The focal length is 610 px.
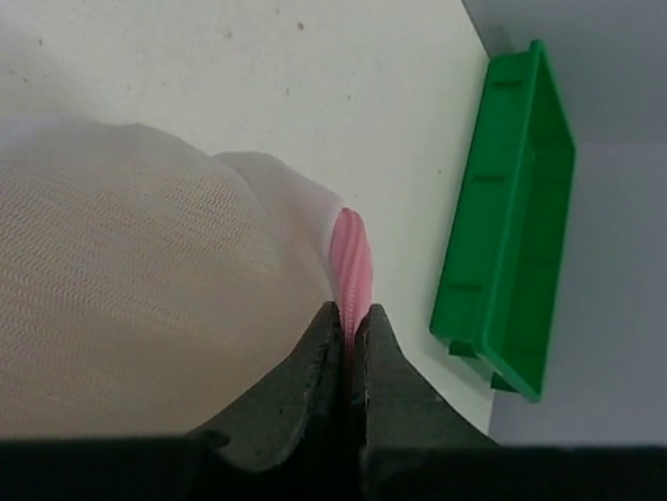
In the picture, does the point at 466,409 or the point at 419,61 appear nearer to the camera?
the point at 419,61

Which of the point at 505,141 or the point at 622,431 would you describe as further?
the point at 622,431

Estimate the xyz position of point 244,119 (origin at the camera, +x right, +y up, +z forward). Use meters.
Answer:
(-0.052, 0.077, 0.362)

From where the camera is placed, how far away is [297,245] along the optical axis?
0.746 ft

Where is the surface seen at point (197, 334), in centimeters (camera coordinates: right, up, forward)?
(-5.0, -3.1, 23.6)

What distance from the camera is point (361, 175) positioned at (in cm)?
47.5

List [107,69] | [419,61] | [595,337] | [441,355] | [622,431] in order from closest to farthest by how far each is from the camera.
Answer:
[107,69], [419,61], [441,355], [622,431], [595,337]

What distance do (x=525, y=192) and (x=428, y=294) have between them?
0.330 m

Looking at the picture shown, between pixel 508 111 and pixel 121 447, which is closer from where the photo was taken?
pixel 121 447

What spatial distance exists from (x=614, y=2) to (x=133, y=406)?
2.028 ft

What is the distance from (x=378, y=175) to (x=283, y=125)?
12.6 cm

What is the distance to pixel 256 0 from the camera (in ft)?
1.199

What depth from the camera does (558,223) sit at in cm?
81.4

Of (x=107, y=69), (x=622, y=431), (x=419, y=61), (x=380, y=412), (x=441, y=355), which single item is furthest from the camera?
(x=622, y=431)

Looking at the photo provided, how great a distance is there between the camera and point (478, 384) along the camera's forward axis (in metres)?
0.722

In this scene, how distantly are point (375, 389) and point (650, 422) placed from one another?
750mm

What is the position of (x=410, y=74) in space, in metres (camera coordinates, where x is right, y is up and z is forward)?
(0.069, 0.158, 0.535)

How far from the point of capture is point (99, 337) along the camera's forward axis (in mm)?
231

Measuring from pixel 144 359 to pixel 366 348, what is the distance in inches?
5.52

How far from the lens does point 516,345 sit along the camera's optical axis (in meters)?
0.774

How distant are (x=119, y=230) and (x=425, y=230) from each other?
14.99 inches

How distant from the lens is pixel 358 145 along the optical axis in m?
0.469

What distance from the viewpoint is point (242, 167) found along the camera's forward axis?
249mm
